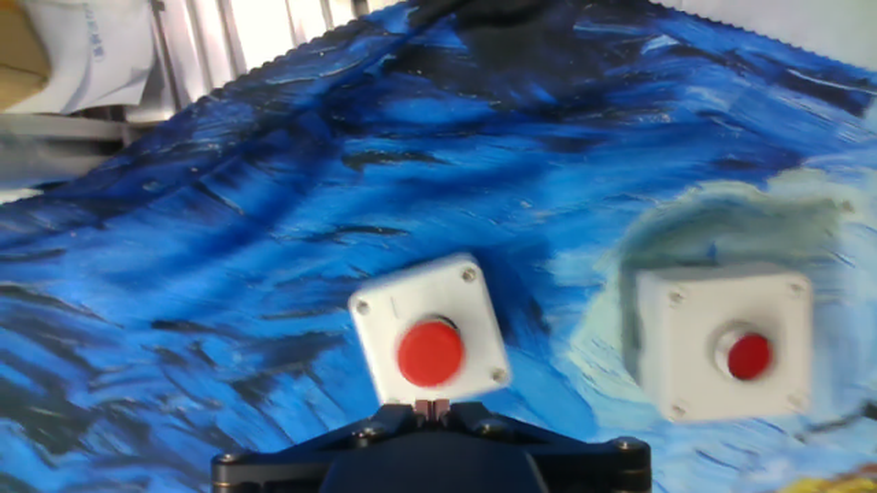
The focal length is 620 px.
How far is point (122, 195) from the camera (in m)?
0.328
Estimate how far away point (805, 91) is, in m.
0.374
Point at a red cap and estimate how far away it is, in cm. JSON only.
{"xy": [430, 347], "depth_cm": 30.2}
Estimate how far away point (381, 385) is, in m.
0.333
